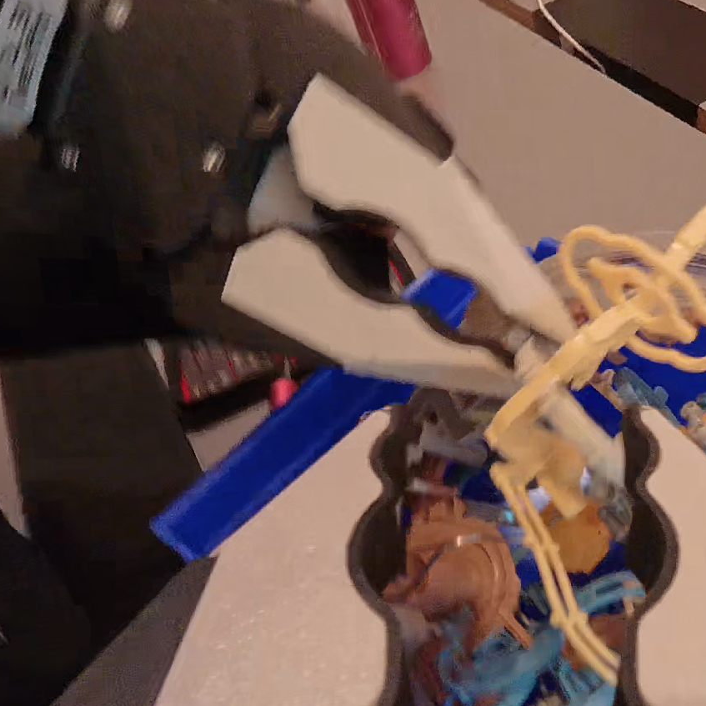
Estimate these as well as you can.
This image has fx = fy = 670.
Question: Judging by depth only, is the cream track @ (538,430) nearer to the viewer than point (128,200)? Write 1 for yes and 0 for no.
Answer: 1

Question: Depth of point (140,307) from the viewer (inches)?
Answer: approximately 13.5 in

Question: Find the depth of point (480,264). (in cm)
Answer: approximately 18.4 cm

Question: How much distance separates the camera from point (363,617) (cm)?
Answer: approximately 7.9 cm

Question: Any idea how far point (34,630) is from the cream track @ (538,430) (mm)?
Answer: approximately 251 mm

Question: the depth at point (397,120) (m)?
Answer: approximately 0.192 m

